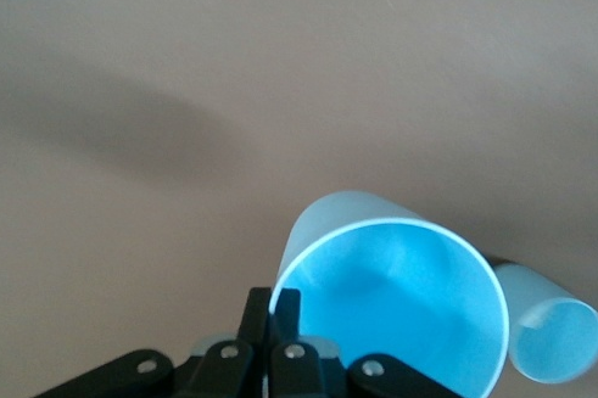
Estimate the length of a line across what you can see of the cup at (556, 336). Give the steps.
Actual size ≈ 8.8 cm
Endpoints: (546, 278), (564, 381)
Apparent size = √((564 - 546)² + (381 - 278)²) = 105 px
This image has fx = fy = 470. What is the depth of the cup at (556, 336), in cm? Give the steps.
Depth = focal length × actual size / apparent size = 470 × 8.8 / 105 = 39.4 cm
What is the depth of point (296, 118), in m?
0.398
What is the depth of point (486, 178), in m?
0.423
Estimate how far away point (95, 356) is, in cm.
44.0
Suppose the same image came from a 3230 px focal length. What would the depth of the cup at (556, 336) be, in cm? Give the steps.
Depth = focal length × actual size / apparent size = 3230 × 8.8 / 105 = 270.7 cm
